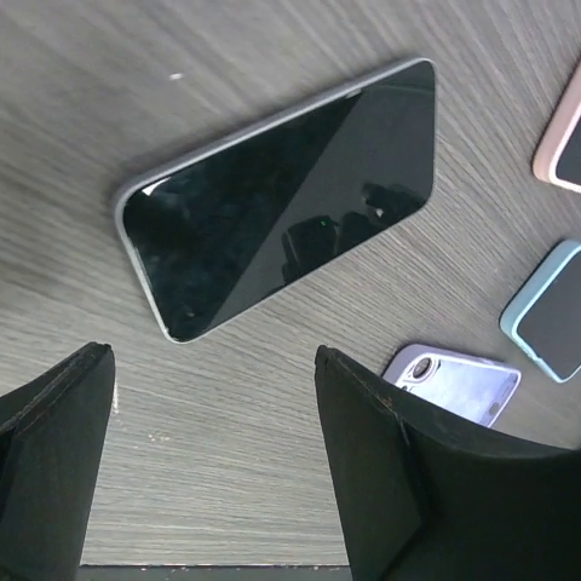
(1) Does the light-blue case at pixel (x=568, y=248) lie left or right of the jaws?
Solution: right
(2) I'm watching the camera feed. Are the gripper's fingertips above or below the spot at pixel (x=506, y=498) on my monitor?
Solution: above
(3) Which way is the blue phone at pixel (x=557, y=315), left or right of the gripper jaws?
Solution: right
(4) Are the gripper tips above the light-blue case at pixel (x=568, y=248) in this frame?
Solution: no
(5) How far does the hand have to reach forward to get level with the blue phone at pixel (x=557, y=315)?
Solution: ~11.9 cm
